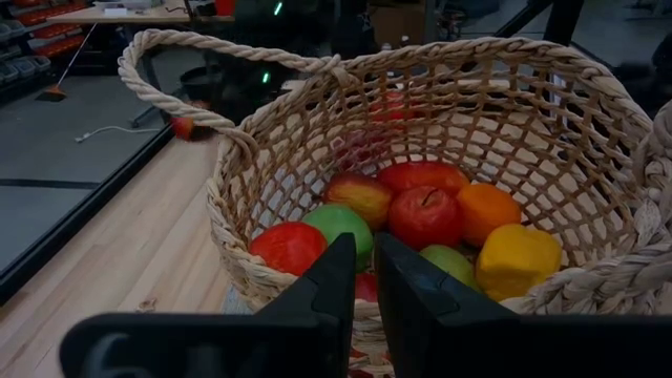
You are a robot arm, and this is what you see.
The distance between the lens and the spot at 181,27 is 2.355 m.
Seen from the camera, the spot at 469,257 lies at a depth of 0.339 m.
Relative to the camera, the spot at 242,134 sits at a depth of 0.246 m.
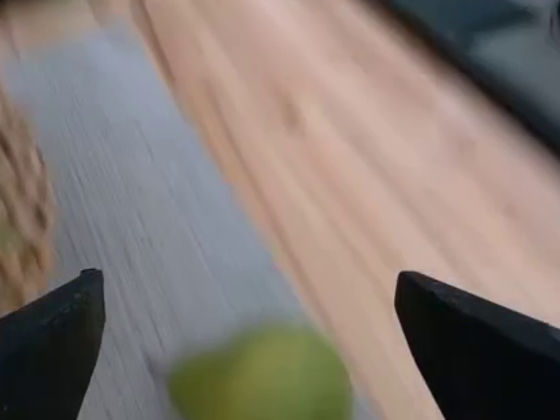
The distance between the lens and the spot at 487,130 is 0.393 m.
Seen from the camera, the spot at 73,184 lies at a depth of 0.323 m.
Relative to the camera, the spot at 401,262 sits at a depth of 0.302 m.
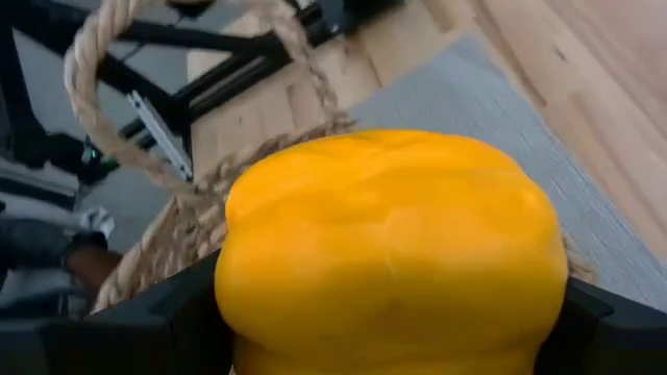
The distance between the lens and the spot at 305,201 is 0.067 m.
Seen from the camera, the spot at 437,238 lies at a depth of 0.059 m.
Relative to the camera, the spot at 603,256 sits at a depth of 0.280 m.
